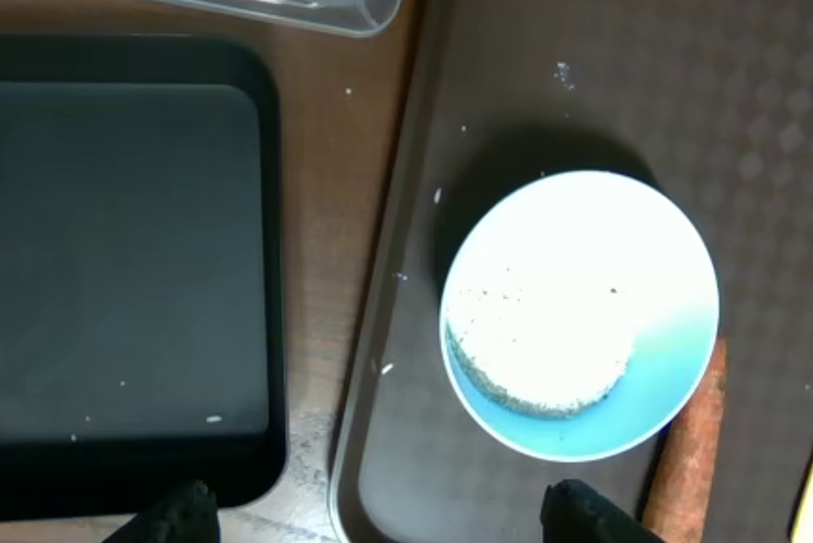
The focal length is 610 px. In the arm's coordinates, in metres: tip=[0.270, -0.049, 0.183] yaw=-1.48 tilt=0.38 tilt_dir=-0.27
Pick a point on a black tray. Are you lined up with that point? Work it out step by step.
Black tray: at (40, 164)
Where the gripper would land: (316, 328)
Error right in the image ≈ -0.118 m
Error up in the image ≈ 0.072 m
Image right, in the arm's axes = (cos(yaw), sin(yaw)) = (cos(-1.48), sin(-1.48)) = (0.091, -0.996)
Image up, in the arm's axes = (-sin(yaw), cos(yaw)) = (0.996, 0.091)
Move = error right × image right + error up × image up = -0.118 × (0.091, -0.996) + 0.072 × (0.996, 0.091) = (0.061, 0.124) m
Goal = tip + move = (0.270, -0.049) + (0.061, 0.124) = (0.331, 0.075) m
Distance to move = √(0.061² + 0.124²) = 0.138 m
Lined up (within 0.02 m)? 0.138 ≥ 0.02, so no
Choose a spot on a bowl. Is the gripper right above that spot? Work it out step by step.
Bowl: at (579, 310)
Where the gripper would land: (316, 328)
Error right in the image ≈ 0.122 m
Error up in the image ≈ 0.008 m
Image right, in the arm's axes = (cos(yaw), sin(yaw)) = (cos(-1.48), sin(-1.48)) = (0.091, -0.996)
Image up, in the arm's axes = (-sin(yaw), cos(yaw)) = (0.996, 0.091)
Move = error right × image right + error up × image up = 0.122 × (0.091, -0.996) + 0.008 × (0.996, 0.091) = (0.019, -0.121) m
Goal = tip + move = (0.270, -0.049) + (0.019, -0.121) = (0.289, -0.170) m
Distance to move = √(0.019² + (-0.121)²) = 0.122 m
Lined up (within 0.02 m)? 0.122 ≥ 0.02, so no
